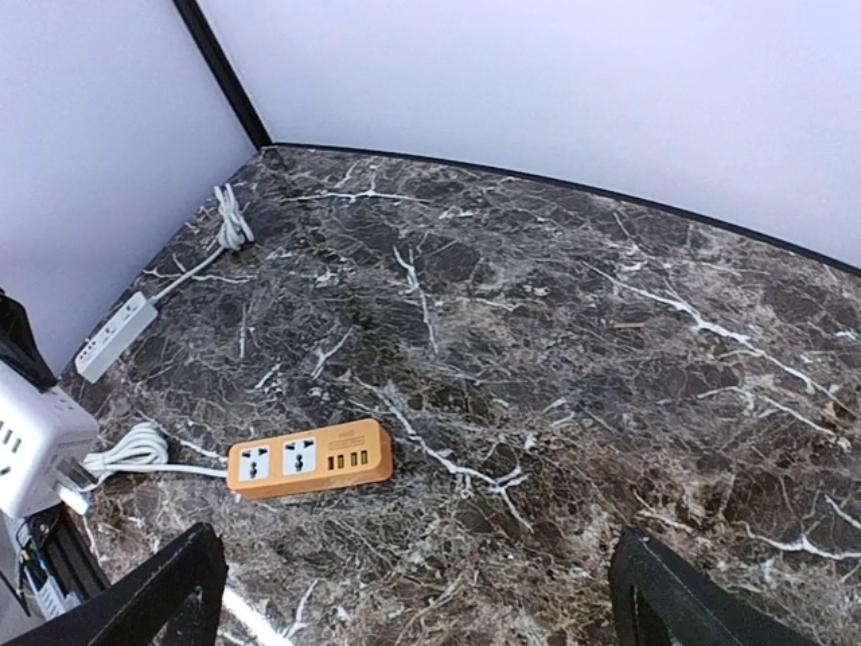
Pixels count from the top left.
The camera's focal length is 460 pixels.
> Benchmarked against the socket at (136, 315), is the orange power strip farther or closer from the viewer's standpoint? Return JSON.
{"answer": "closer"}
> Is the orange power strip wider than 2 cm in width? Return JSON.
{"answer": true}
> quick one: does the orange power strip move right or left to get to the socket? Return JSON.
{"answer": "left"}
> The socket is the goal: which vertical direction on screen gets the orange power strip there? Return JSON.
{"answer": "up"}
